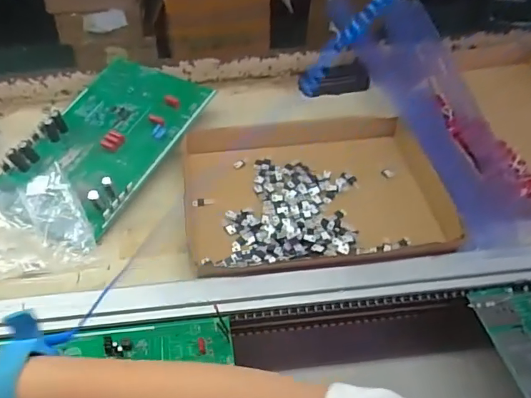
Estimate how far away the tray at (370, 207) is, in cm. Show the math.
Opposite edges: (185, 229), (453, 205)
Physical span ≈ 35.3 cm
Span in pixels = √((453 - 185)² + (229 - 205)²) = 269 px
Focal length ≈ 470 px
Distance from the camera = focal length × physical span / span in pixels = 470 × 35.3 / 269 = 61.7 cm
